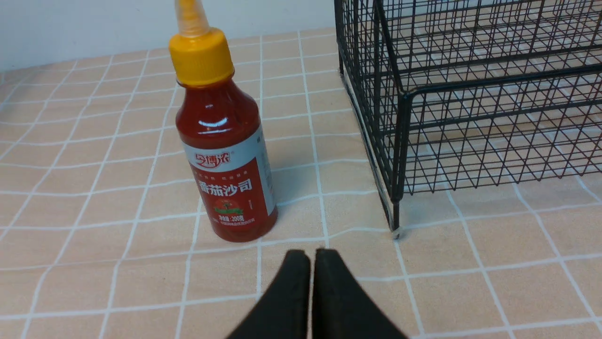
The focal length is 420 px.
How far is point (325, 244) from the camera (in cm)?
29.6
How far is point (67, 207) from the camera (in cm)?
34.9
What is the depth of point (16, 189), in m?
0.370
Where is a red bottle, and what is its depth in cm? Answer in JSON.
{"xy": [223, 146], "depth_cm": 24.8}
